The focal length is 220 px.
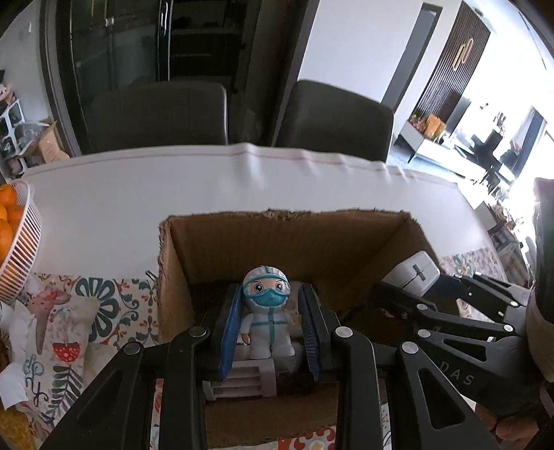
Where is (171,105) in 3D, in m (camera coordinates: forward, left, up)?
(0.401, 0.230, 0.267)

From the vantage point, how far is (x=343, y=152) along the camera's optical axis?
674 mm

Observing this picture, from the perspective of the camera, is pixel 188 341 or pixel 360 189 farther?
pixel 360 189

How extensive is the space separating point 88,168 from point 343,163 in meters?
0.580

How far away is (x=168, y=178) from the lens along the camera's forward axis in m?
0.365

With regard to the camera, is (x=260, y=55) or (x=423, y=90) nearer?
(x=260, y=55)

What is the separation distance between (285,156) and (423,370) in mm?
459

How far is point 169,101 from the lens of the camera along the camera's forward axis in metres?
0.394

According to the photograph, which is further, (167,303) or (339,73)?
(339,73)

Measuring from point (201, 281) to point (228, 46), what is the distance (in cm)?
304.9

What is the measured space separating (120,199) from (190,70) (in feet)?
9.717

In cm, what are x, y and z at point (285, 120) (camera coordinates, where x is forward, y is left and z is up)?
(62.1, -2.6, 31.7)

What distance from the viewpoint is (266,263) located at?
220mm

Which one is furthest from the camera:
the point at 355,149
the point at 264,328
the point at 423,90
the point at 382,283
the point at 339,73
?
the point at 423,90

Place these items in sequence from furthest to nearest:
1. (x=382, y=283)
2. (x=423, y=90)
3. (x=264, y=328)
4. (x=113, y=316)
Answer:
(x=423, y=90) → (x=113, y=316) → (x=382, y=283) → (x=264, y=328)

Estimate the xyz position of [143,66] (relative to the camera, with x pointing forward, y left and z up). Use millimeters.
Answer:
(855, 749, 922)

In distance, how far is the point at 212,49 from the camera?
83.03 inches

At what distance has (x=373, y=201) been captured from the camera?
1.452 feet

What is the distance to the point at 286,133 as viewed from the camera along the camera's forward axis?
0.632 m

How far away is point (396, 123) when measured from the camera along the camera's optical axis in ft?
7.774

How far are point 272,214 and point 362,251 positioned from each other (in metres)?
0.137

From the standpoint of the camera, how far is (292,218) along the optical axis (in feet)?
0.557

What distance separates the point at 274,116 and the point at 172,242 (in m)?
1.370
